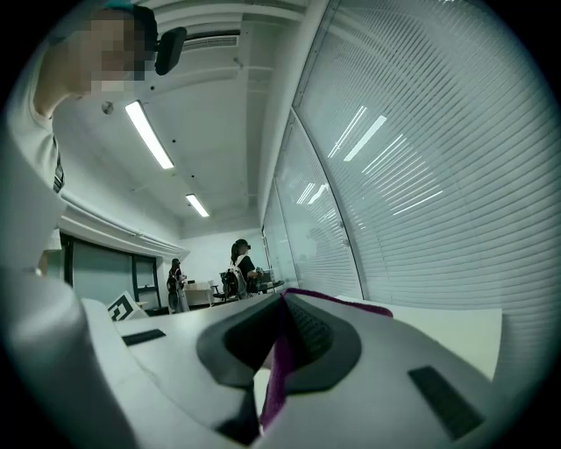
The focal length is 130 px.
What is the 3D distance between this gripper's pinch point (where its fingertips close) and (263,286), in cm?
235.8

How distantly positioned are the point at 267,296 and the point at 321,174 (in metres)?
0.88

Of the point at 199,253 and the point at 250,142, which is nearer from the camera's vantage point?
the point at 250,142

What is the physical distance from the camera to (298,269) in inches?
62.61

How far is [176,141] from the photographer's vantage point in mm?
1908

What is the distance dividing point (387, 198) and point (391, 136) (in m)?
0.24

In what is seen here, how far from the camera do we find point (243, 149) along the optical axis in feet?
8.62

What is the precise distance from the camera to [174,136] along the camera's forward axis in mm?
1796

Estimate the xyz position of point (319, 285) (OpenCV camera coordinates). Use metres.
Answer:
(0.341, 0.510, 1.091)

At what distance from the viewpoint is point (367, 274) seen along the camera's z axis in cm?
58.4

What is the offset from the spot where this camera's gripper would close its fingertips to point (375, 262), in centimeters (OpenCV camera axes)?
(45.3, 11.1, 42.9)

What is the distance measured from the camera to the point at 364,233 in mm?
591

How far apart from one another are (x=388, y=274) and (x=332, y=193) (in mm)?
525

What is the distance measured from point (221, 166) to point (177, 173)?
106.1 cm

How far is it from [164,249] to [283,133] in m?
4.29

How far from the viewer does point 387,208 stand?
0.45 metres

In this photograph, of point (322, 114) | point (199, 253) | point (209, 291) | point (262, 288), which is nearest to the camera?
point (322, 114)

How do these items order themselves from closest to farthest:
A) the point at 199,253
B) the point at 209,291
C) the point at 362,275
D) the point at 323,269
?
the point at 362,275 → the point at 323,269 → the point at 209,291 → the point at 199,253

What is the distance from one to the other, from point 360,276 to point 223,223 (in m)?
4.88

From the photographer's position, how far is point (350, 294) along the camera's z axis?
70.1 centimetres

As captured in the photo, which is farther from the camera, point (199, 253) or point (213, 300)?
point (199, 253)

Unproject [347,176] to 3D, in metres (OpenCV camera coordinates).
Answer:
(0.355, -0.272, 0.636)

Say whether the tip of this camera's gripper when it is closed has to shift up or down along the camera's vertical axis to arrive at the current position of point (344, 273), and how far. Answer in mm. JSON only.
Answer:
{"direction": "down", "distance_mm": 226}

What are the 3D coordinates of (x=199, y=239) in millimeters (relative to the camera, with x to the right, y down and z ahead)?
(-3014, 447, 4435)

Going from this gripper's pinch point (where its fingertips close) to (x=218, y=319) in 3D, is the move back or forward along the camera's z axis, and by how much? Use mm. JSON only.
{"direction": "back", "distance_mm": 50}

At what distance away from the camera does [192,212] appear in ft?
14.01

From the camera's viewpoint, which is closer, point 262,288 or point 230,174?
point 262,288
